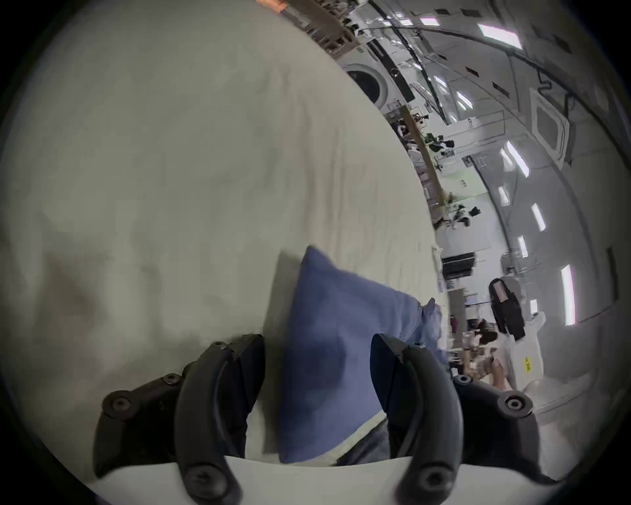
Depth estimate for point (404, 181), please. 55.9 centimetres
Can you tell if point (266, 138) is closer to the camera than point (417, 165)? yes
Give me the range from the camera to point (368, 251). 22.8 centimetres
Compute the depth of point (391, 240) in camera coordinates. 30.7 centimetres
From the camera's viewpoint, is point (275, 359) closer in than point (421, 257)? yes
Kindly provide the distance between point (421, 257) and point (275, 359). 52.3 centimetres
